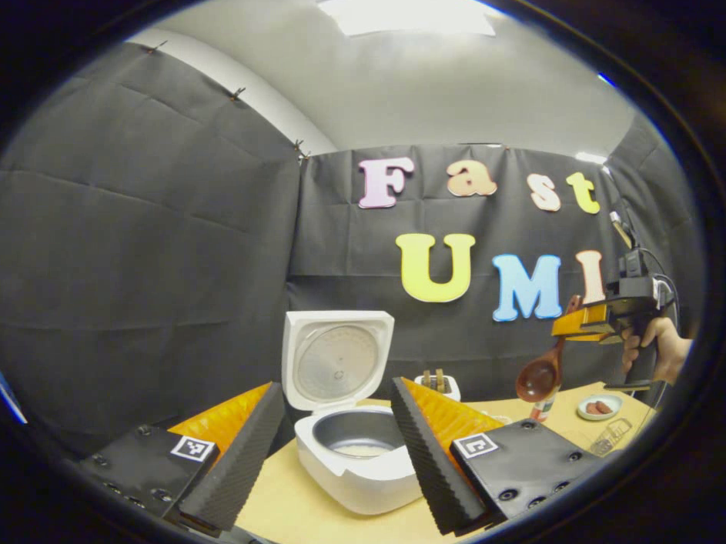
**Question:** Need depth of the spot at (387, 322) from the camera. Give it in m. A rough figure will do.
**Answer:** Somewhere near 0.54 m.

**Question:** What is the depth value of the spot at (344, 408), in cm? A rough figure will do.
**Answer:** Roughly 50 cm.

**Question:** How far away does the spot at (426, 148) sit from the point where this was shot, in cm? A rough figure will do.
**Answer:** The spot at (426, 148) sits about 118 cm away.

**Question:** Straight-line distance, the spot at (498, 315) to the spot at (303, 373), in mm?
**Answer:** Estimated: 814 mm.

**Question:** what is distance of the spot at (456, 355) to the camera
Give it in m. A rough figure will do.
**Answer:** The spot at (456, 355) sits about 0.93 m away.

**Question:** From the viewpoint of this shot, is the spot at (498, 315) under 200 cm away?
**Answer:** yes

